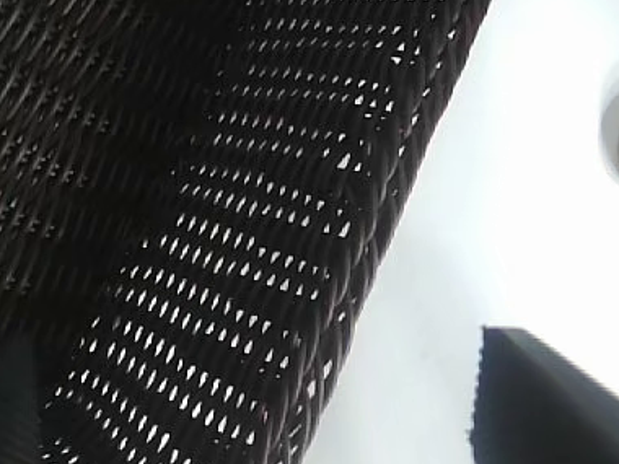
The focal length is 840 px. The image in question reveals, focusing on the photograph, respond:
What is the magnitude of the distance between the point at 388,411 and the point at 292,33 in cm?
19.9

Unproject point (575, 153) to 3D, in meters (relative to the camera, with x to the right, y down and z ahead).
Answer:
(0.148, -0.044, 0.478)

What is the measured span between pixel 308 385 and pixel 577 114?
0.987 ft

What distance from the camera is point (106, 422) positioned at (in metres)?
0.281

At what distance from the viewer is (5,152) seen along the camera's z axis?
280 mm

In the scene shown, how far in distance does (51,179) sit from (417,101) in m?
0.130

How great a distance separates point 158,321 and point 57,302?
0.040 meters

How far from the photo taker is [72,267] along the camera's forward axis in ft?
0.978

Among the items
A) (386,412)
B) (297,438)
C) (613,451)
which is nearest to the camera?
(613,451)

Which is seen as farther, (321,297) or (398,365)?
(398,365)

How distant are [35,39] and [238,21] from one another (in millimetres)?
82

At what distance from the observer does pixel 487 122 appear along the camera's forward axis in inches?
17.13

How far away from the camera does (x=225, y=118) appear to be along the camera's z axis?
310mm

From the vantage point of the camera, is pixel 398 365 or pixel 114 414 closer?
pixel 114 414

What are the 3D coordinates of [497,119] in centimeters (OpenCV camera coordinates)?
(9.7, -5.8, 43.9)

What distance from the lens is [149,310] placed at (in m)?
0.292

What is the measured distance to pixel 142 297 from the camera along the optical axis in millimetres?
298

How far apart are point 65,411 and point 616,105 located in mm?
356

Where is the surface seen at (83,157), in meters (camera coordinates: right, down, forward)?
(-0.081, -0.027, 0.296)

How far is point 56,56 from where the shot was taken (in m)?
0.286

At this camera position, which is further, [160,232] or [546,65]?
[546,65]

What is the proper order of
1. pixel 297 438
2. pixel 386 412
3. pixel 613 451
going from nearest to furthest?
pixel 613 451 → pixel 297 438 → pixel 386 412

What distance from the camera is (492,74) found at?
43.4 cm
